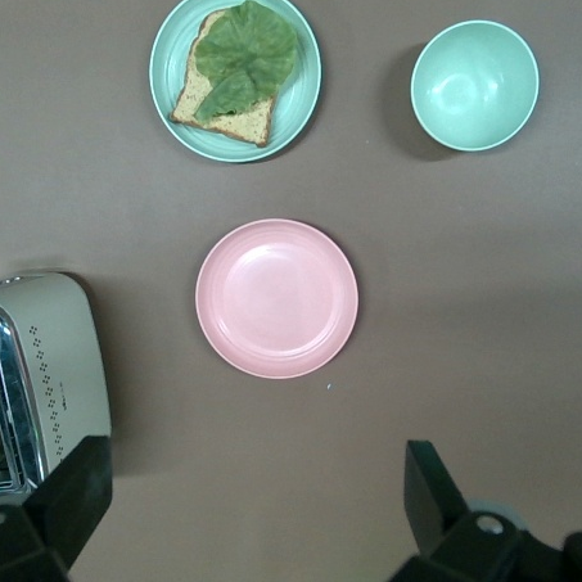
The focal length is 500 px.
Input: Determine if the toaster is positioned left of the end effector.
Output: yes
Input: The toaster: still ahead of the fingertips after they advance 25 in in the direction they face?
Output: no
